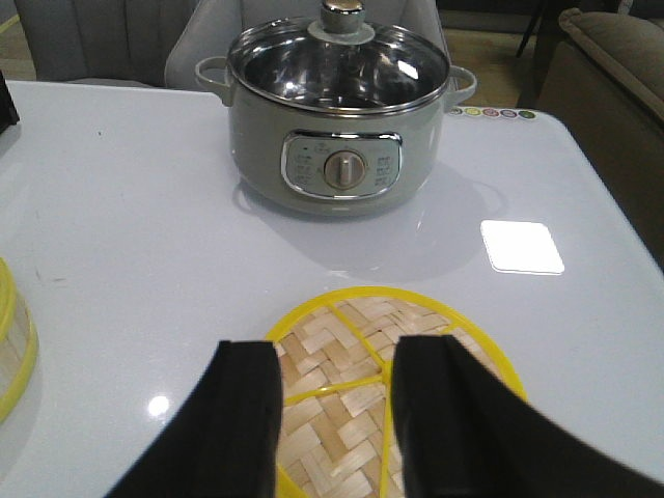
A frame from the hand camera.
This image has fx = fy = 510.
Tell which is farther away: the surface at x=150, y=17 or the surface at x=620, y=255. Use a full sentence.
Looking at the surface at x=150, y=17 and the surface at x=620, y=255, the one further back is the surface at x=150, y=17.
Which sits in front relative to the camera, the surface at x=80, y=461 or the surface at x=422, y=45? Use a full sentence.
In the comparison between the surface at x=80, y=461 and the surface at x=422, y=45, the closer to the camera is the surface at x=80, y=461.
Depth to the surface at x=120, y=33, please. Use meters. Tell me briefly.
The depth of the surface at x=120, y=33 is 1.36 meters.
